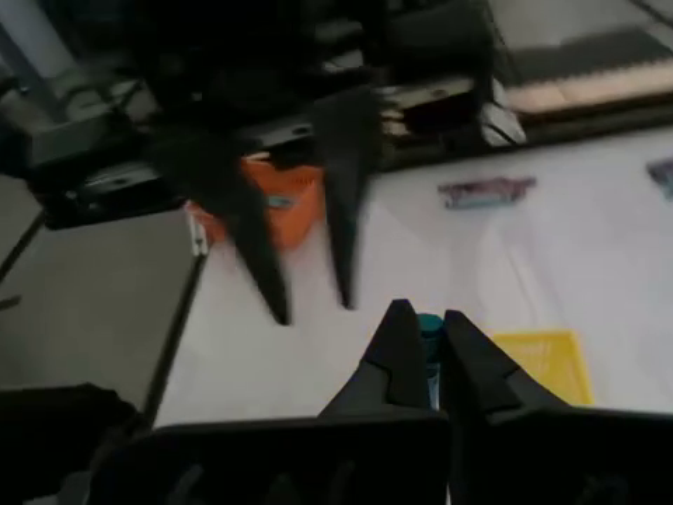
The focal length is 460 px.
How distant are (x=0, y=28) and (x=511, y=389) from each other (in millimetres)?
2931

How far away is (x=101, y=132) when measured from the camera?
20.6cm

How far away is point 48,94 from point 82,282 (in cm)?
111.5

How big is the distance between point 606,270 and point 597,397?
0.489 feet

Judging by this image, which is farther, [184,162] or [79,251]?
[79,251]

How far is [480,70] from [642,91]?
59.1 cm

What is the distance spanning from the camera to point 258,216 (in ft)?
0.689

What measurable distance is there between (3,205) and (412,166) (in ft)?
9.481

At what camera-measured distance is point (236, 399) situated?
0.454 meters

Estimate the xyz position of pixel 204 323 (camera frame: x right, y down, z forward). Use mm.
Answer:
(-149, 81, 536)

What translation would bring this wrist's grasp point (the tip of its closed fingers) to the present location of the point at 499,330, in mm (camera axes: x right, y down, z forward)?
(139, 58, 327)

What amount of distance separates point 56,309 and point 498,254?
2.016 meters

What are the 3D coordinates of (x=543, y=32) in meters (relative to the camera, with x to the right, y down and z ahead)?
(1.273, -1.355, 2.674)

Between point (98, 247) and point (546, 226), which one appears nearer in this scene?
point (546, 226)

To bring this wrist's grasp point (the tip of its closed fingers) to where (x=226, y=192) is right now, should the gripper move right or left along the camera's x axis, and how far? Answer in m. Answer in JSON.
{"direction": "left", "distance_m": 0.070}

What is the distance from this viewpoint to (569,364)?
35.8cm

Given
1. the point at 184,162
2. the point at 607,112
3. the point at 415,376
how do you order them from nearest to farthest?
the point at 415,376
the point at 184,162
the point at 607,112

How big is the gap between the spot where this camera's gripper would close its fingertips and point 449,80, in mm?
139

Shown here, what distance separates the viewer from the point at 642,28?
2.431m

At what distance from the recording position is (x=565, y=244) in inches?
19.16

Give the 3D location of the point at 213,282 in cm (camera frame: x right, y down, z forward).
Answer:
(-14.9, 3.7, 58.1)

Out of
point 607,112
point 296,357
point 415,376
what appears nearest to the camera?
point 415,376

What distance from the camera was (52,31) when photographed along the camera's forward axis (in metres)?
2.579

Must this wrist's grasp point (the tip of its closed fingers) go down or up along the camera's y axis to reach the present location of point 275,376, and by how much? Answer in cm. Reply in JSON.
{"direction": "down", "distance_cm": 10.4}

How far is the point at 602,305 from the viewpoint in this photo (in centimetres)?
42.7

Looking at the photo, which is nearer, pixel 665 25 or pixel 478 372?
pixel 478 372

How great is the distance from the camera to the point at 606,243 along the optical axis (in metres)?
0.474
